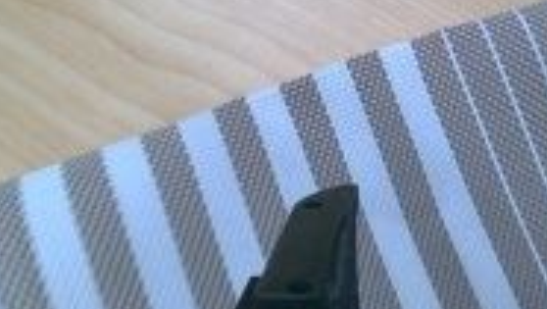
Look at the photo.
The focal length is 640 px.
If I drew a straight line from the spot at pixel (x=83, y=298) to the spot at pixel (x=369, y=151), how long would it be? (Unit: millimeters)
~100 mm.
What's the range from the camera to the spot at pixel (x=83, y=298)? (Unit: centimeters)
~20.9 cm.
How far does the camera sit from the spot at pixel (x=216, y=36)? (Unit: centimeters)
~24.0 cm.
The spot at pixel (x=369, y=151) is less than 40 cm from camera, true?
Yes.
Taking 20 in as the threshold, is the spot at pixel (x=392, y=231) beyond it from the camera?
No.
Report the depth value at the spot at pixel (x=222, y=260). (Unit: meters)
~0.208 m.
